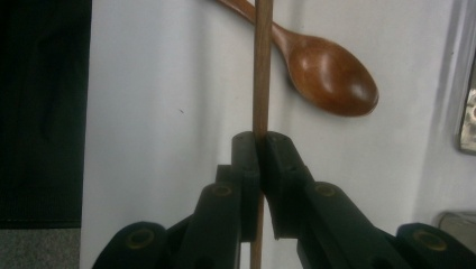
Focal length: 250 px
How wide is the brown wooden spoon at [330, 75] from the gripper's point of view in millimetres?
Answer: 39 mm
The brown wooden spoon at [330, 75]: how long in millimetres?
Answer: 68 mm
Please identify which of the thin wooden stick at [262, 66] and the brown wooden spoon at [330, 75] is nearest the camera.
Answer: the thin wooden stick
